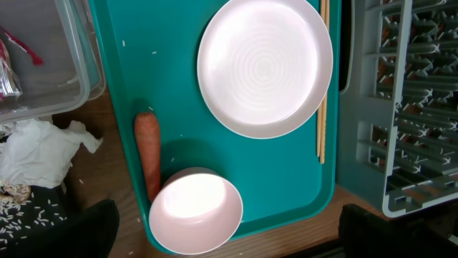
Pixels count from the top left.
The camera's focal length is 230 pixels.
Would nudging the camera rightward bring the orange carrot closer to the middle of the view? no
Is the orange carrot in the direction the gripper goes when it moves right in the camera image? no
